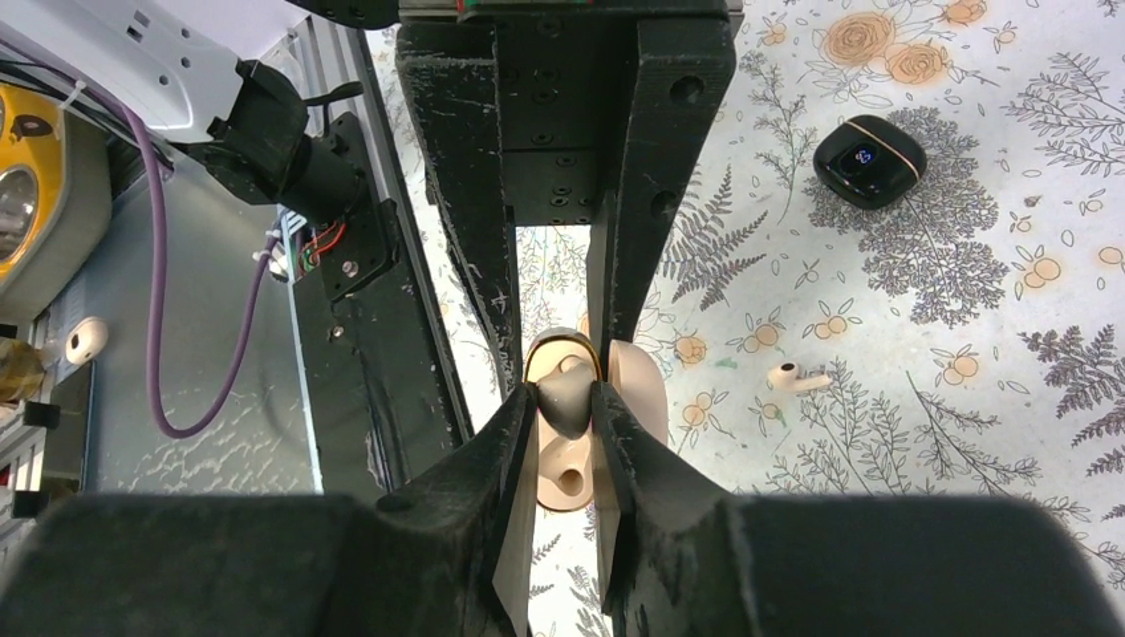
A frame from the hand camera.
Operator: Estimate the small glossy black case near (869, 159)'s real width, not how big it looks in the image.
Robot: Looks like 2.0 inches.
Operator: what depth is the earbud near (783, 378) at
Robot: 12.0 inches from the camera.
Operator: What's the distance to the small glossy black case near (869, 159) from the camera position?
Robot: It's about 12.0 inches away.
